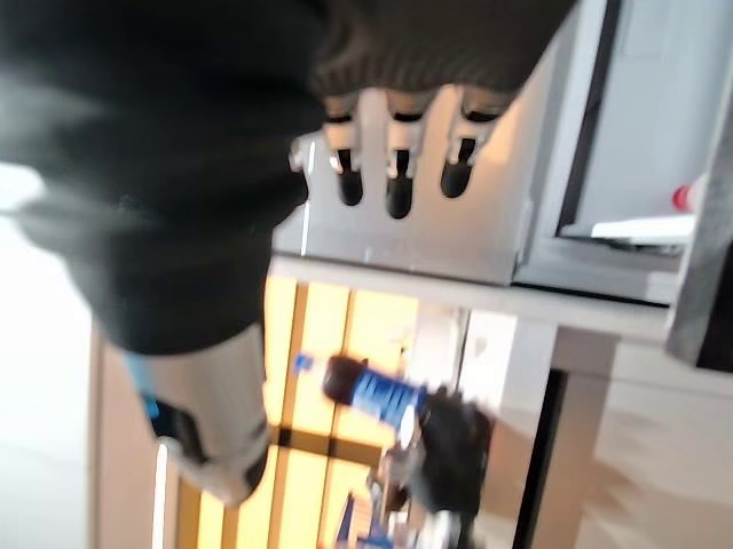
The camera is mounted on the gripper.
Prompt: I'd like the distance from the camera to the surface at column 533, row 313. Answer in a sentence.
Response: The range from the camera to the surface at column 533, row 313 is 383 millimetres.

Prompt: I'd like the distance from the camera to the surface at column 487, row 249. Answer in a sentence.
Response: The range from the camera to the surface at column 487, row 249 is 449 millimetres.

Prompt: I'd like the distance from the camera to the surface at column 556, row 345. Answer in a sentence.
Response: The range from the camera to the surface at column 556, row 345 is 399 millimetres.

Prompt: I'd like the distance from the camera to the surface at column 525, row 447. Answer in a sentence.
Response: The range from the camera to the surface at column 525, row 447 is 390 millimetres.

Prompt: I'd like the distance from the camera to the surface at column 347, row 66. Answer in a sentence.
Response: The range from the camera to the surface at column 347, row 66 is 70 millimetres.

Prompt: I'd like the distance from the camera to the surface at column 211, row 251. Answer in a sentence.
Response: The range from the camera to the surface at column 211, row 251 is 66 millimetres.

